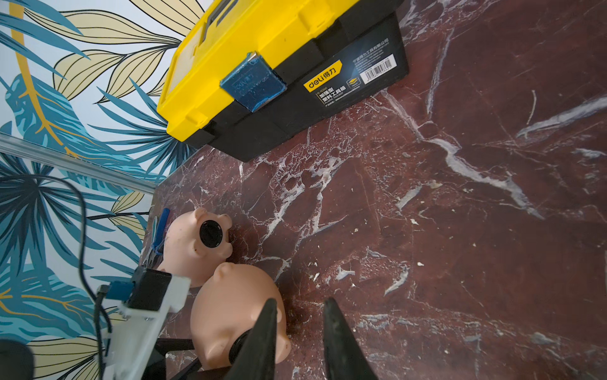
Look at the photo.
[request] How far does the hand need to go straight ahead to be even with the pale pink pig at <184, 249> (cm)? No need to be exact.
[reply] I'd say 19 cm.
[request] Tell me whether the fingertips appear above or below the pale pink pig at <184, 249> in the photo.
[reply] In the photo, the fingertips are below the pale pink pig at <184, 249>.
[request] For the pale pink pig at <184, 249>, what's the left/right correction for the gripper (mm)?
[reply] Close to 178 mm to the left.
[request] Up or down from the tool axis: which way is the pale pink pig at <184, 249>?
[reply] Shift down.
